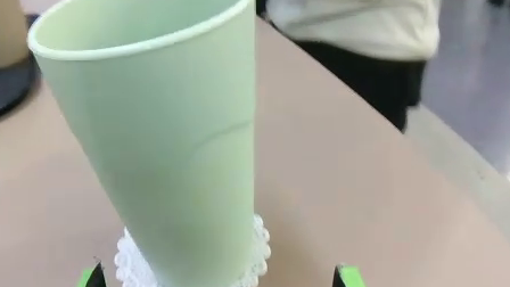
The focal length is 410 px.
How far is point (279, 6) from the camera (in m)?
0.646
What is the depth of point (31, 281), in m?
0.245
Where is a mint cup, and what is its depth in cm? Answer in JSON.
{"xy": [146, 59], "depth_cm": 11.4}
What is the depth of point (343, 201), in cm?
26.3
